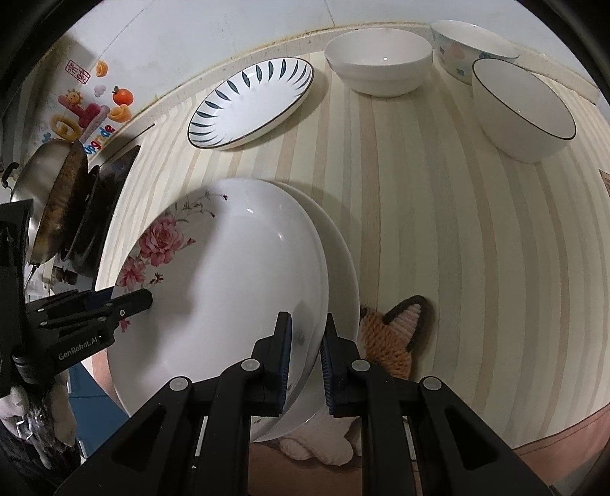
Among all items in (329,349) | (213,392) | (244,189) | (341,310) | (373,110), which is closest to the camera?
(213,392)

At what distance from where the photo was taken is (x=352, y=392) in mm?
69

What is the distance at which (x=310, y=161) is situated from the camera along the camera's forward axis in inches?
8.08

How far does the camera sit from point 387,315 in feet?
0.49

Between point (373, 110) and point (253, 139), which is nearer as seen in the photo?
point (373, 110)

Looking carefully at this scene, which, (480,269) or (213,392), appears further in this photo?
(480,269)

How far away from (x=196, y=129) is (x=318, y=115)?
167mm

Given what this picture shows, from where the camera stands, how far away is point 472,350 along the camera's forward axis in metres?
0.12

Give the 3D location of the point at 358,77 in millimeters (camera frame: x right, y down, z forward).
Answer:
(53, -173, 171)

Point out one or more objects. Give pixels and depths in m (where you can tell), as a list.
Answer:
- pan (57,198)
- knitted fox mat (393,335): 0.145 m

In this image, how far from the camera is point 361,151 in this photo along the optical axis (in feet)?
0.62

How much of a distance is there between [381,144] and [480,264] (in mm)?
132

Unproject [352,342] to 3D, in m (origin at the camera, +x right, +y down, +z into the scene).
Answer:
(0.020, 0.035, 0.092)

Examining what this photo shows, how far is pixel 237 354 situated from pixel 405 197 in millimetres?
172

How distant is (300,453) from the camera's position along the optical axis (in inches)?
5.49

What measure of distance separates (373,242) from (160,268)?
188 millimetres

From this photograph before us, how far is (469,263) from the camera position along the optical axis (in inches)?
5.47

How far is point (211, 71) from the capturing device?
0.28 meters
